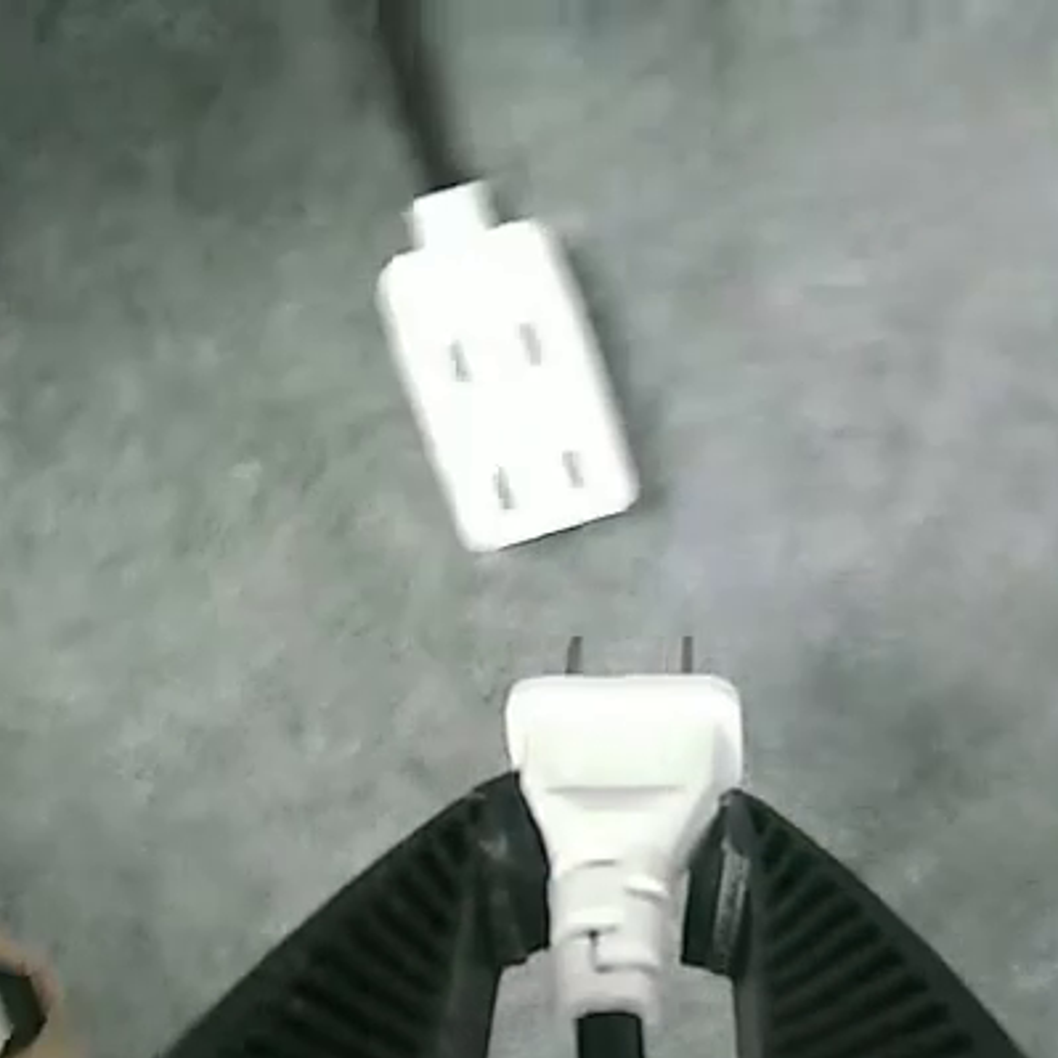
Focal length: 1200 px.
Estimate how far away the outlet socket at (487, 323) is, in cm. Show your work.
Real size ≈ 6.1 cm
Edge pixels: (443, 191), (556, 531)
Apparent size = √((556 - 443)² + (531 - 191)²) = 358 px
Distance from the camera = focal length × real size / apparent size = 1200 × 6.1 / 358 = 20.4 cm
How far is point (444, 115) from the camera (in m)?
0.206
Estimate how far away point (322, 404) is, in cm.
21.8
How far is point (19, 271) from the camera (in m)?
0.197
